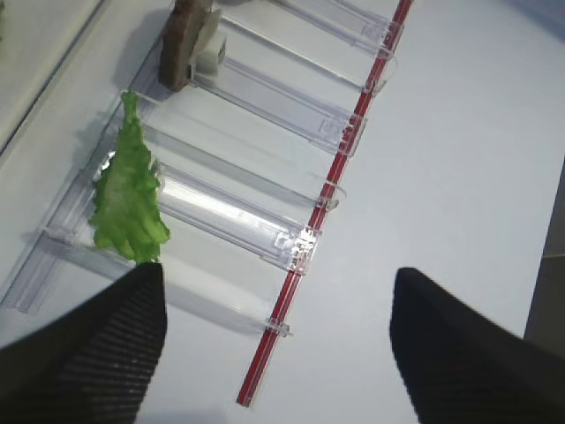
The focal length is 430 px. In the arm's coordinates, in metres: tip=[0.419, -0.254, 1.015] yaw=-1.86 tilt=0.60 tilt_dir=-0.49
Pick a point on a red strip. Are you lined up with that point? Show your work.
Red strip: pixel (269, 337)
Going straight down, the gripper lands at: (243, 289)
Gap right in the image ≈ 0.021 m
Gap up in the image ≈ -0.035 m
Image right, in the arm's axes = (cos(yaw), sin(yaw)) = (cos(-1.86), sin(-1.86)) = (-0.285, -0.958)
Image up, in the arm's axes = (-sin(yaw), cos(yaw)) = (0.958, -0.285)
Move = gap right * image right + gap up * image up = 0.021 * (-0.285, -0.958) + (-0.035) * (0.958, -0.285) = (-0.040, -0.010) m
Target = tip + move = (0.419, -0.254) + (-0.040, -0.010) = (0.379, -0.264) m
Distance to move = sqrt((-0.040)^2 + (-0.010)^2) = 0.041 m
Lined up (within 0.02 m)? 0.041 >= 0.02, so no
